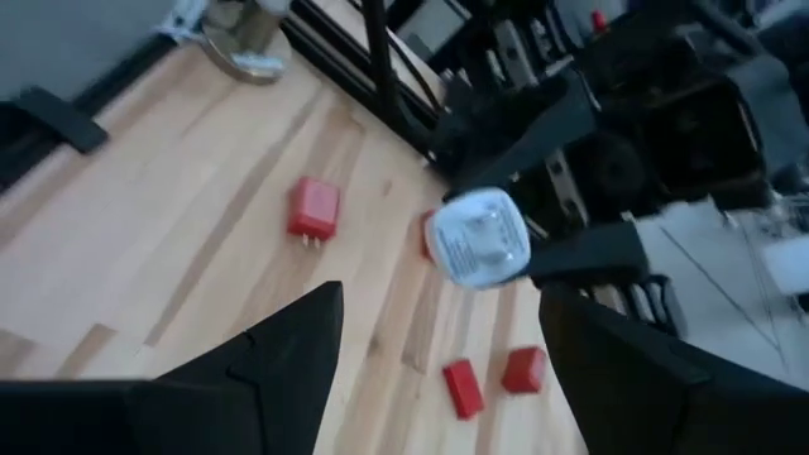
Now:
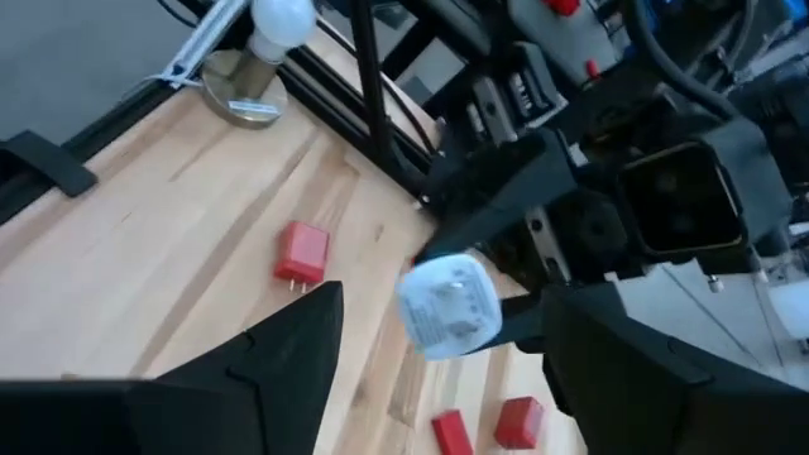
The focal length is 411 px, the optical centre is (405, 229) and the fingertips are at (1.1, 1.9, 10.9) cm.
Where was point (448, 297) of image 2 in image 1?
[482, 228]
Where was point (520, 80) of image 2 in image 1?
[539, 23]
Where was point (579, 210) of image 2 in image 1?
[598, 152]
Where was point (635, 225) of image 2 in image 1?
[652, 165]
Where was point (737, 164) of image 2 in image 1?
[759, 100]
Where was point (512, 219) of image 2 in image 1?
[534, 161]
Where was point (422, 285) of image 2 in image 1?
[457, 217]
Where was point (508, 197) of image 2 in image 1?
[532, 139]
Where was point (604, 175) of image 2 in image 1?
[625, 115]
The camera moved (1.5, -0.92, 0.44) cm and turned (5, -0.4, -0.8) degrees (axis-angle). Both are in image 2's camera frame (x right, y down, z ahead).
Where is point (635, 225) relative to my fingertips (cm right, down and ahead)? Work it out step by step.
In image 1: (652, 165)
Lens distortion: small
With the camera's turn undone = (652, 165) rotated by (-5, 0.4, 0.8) degrees = (654, 205)
Disparity in y = 205 − 225 = -20 px
Pixels from centre = 205 − 229 = -24 px
Depth = (focal length × move down − pixels from centre × move ahead) ÷ disparity = (411 × (-0.92) − (-24) × 0.44) ÷ (-20) = (-378.12 − (-10.56)) ÷ (-20) = -367.56 ÷ (-20) = 18.4 cm
Right of the camera = (x − centre x) × depth ÷ focal length = (635 − 405) × 18.4 ÷ 411 = 10.3 cm
Down from the camera = (y − centre y) × depth ÷ focal length = (225 − 229) × 18.4 ÷ 411 = -0.2 cm
From the fingertips = (right, down, depth) − fingertips = (10.3, -0.2, 18.4) − (1.1, 1.9, 10.9) = (9.2, -2.1, 7.5) cm
Between the fingers? no
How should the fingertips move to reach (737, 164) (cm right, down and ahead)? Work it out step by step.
In image 1: (759, 100)
Lens distortion: small
With the camera's turn undone = (759, 100) rotated by (-5, 0.4, 0.8) degrees = (757, 143)
Disparity in y = 143 − 164 = -21 px
Pixels from centre = 143 − 229 = -86 px
Depth = (focal length × move down − pixels from centre × move ahead) ÷ disparity = (411 × (-0.92) − (-86) × 0.44) ÷ (-21) = (-378.12 − (-37.84)) ÷ (-21) = -340.28 ÷ (-21) = 16.2 cm
Right of the camera = (x − centre x) × depth ÷ focal length = (737 − 405) × 16.2 ÷ 411 = 13.1 cm
Down from the camera = (y − centre y) × depth ÷ focal length = (164 − 229) × 16.2 ÷ 411 = -2.6 cm
From the fingertips = (right, down, depth) − fingertips = (13.1, -2.6, 16.2) − (1.1, 1.9, 10.9) = (12.0, -4.5, 5.3) cm
Between the fingers? no
